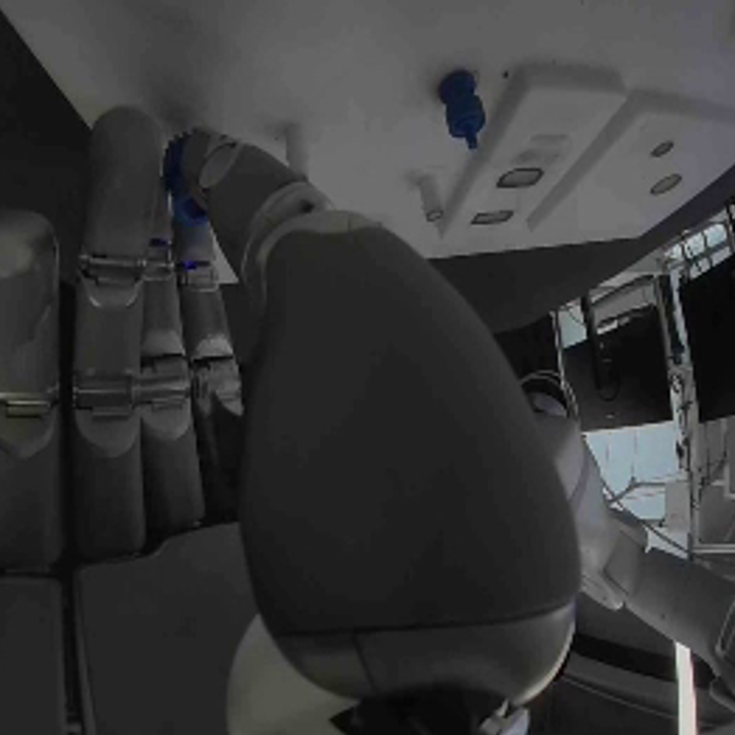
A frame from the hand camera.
The spot at pixel (531, 186) is at a depth of 18.5 centimeters.
Straight-line distance, the spot at pixel (37, 138) to the spot at pixel (565, 208): 28.1 centimeters.
The depth of the spot at pixel (37, 138) is 9.3 centimeters.
The Euclidean distance from the spot at pixel (144, 68) to the spot at pixel (68, 155) measures 6.0 centimeters.
Looking through the camera, the spot at pixel (144, 68) is about 8.3 centimeters away.
The photo places the spot at pixel (391, 130) at a depth of 14.0 centimeters.
